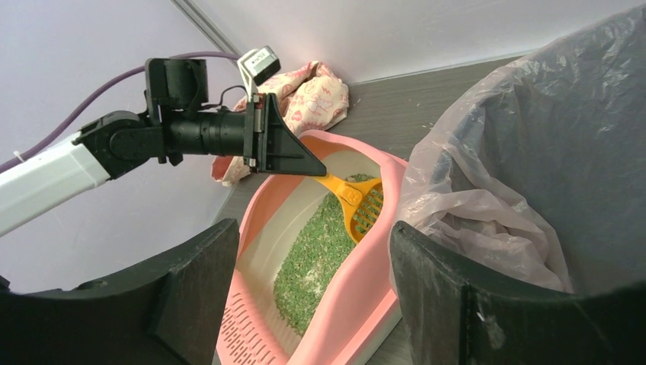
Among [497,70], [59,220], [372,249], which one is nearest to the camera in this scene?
[497,70]

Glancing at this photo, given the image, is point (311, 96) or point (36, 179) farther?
point (311, 96)

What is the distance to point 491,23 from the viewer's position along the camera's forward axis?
1.773ft

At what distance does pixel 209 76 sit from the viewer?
893mm

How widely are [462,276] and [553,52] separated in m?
0.166

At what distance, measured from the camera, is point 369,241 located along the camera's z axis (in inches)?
13.19

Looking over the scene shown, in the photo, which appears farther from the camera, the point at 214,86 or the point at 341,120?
the point at 214,86

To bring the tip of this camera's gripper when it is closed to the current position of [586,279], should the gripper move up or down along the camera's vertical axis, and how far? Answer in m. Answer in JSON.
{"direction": "down", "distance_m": 0.045}

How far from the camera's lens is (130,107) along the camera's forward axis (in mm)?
767

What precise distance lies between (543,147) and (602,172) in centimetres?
3.7

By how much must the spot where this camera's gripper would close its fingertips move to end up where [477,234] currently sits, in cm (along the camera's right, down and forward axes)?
(8.7, 0.8, 2.5)

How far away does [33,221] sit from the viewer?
66.4 cm

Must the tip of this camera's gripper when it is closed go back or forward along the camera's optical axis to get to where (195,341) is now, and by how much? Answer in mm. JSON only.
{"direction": "back", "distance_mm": 50}

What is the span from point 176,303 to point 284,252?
499 millimetres

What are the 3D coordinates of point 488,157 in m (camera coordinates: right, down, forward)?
(0.101, -0.018, 0.195)

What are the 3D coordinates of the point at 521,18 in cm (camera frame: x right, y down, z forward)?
(31.8, -26.5, 51.2)

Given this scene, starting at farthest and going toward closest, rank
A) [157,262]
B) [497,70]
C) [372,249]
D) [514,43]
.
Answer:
[514,43]
[372,249]
[497,70]
[157,262]

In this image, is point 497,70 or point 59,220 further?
point 59,220

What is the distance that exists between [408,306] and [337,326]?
224 mm

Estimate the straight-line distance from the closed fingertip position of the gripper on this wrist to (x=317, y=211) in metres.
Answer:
0.431

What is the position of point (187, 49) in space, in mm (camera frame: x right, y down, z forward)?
(-338, -355, 844)

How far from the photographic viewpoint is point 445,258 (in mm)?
96

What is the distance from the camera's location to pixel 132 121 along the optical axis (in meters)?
0.379

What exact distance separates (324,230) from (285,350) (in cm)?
19.8

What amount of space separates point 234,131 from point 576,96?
1.101ft

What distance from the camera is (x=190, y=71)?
38.4cm

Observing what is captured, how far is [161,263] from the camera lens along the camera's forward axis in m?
0.091
